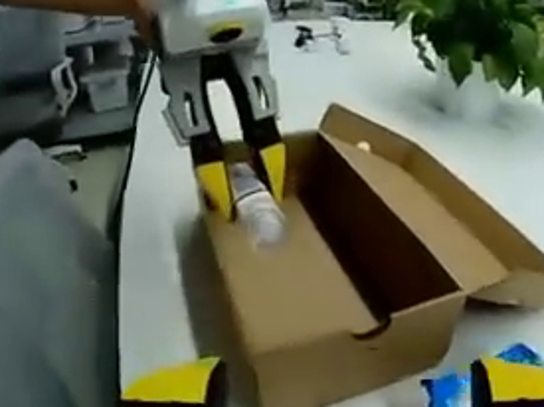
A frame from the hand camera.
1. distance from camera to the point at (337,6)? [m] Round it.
5.45 m
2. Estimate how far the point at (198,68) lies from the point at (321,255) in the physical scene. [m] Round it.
0.24 m
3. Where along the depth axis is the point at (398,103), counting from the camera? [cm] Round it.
83 cm
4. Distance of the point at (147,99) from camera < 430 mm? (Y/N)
N
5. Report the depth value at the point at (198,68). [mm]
298 mm
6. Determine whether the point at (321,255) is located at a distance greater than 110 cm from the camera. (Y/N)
N
